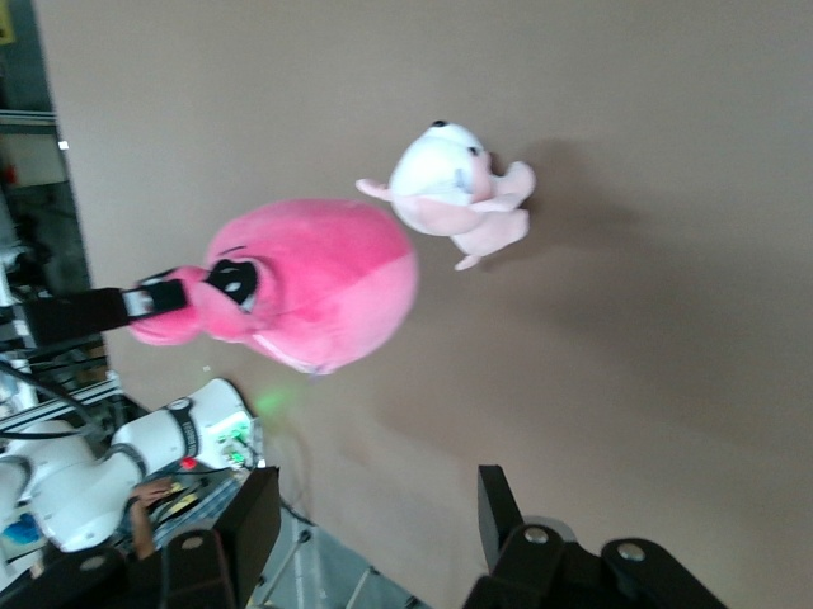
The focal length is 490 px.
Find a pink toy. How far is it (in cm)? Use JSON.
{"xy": [309, 282], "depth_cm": 31.0}
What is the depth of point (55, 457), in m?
0.856
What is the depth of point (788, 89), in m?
0.422
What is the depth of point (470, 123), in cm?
60.5
